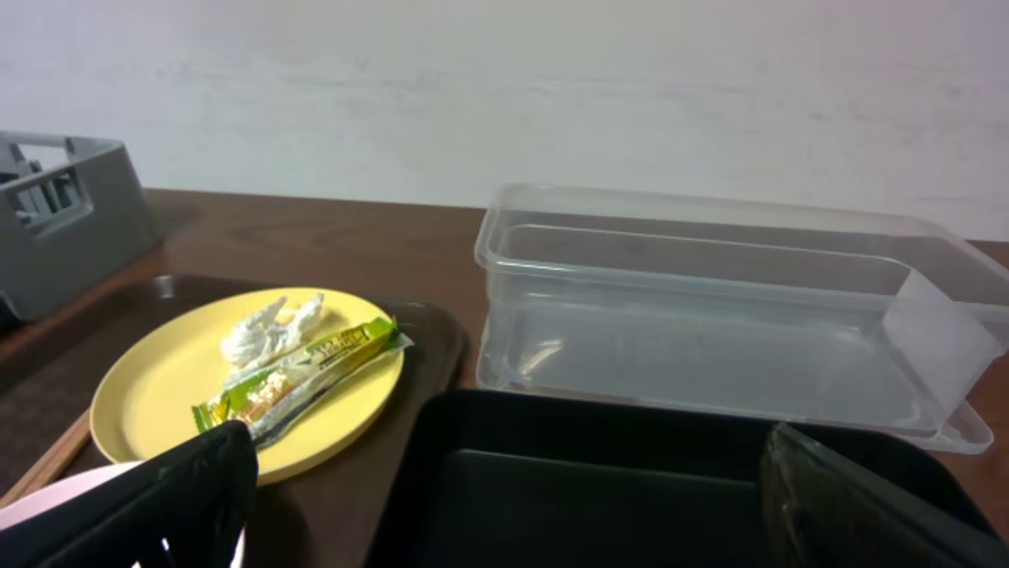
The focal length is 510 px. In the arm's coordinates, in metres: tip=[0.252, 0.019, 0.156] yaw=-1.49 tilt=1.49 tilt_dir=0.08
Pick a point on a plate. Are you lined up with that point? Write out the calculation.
Plate: at (166, 377)
Where the gripper would land if lowered vertically: below the picture
Gap right in the picture ≈ -0.229 m
Gap up in the picture ≈ 0.201 m
Picture right, in the arm's axes = (cos(yaw), sin(yaw)) = (cos(-1.49), sin(-1.49)) = (0.081, -0.997)
Picture up, in the arm's axes = (-sin(yaw), cos(yaw)) = (0.997, 0.081)
Move = gap right × picture right + gap up × picture up = -0.229 × (0.081, -0.997) + 0.201 × (0.997, 0.081) = (0.182, 0.245) m
Target = tip + move = (0.252, 0.019) + (0.182, 0.245) = (0.434, 0.264) m
Length of the move = √(0.182² + 0.245²) = 0.305 m
Lined up (within 0.02 m)? 0.305 ≥ 0.02, so no
